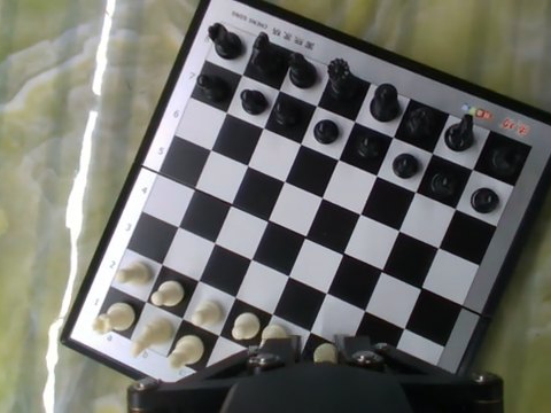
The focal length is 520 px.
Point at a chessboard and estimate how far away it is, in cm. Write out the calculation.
Location: (341, 177)
Edge pixels: (137, 159), (493, 309)
Size in the image = √((493 − 137)² + (309 − 159)²) = 386 px
Physical size ≈ 20.7 cm
Depth = focal length × physical size / size in the image = 520 × 20.7 / 386 = 27.9 cm
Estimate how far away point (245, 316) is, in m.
0.274
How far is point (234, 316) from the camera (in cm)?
27.7
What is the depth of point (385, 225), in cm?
27.4
